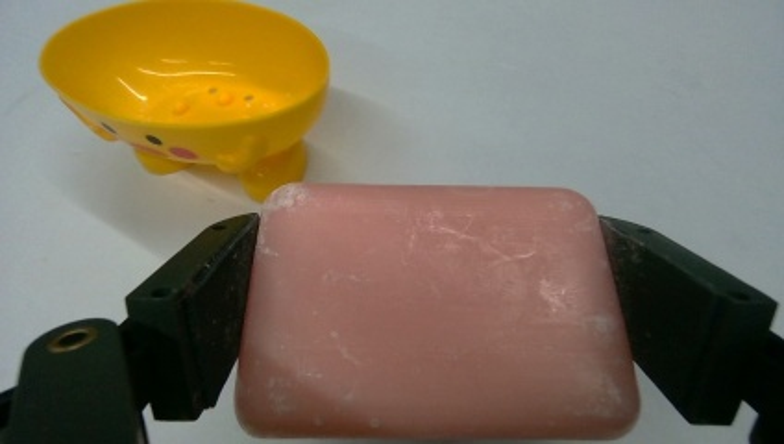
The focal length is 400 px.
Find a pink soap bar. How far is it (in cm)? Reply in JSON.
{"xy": [437, 330], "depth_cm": 7.4}
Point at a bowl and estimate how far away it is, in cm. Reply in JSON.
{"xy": [191, 78], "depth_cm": 19.3}
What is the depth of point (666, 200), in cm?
17.5
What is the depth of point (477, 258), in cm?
8.0
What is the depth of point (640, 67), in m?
0.220
